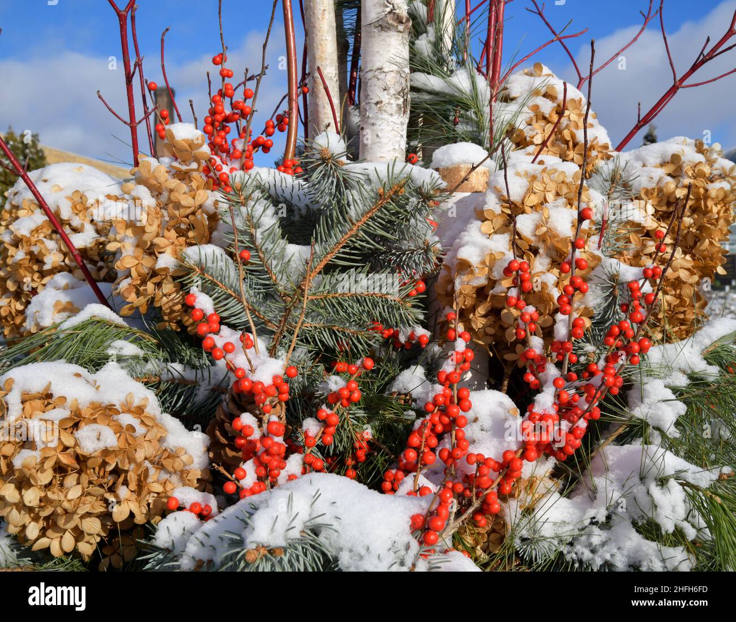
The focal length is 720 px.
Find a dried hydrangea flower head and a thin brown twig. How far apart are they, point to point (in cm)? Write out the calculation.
Dried hydrangea flower head: pixel (163, 226), depth: about 58.1 cm
Thin brown twig: pixel (578, 198), depth: about 54.3 cm
Gap in the image plane: about 32.4 cm
Depth gap = 58.1 - 54.3 = 3.8 cm
Total distance = sqrt(gap in the image plane^2 + depth gap^2) = sqrt(32.4^2 + 3.8^2) = 32.6 cm
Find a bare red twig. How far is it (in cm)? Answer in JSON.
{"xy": [142, 78], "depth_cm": 74.2}
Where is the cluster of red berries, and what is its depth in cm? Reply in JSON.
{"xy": [436, 422], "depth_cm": 51.7}
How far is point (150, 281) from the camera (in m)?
0.57
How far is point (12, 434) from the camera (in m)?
0.48
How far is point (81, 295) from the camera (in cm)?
65.8
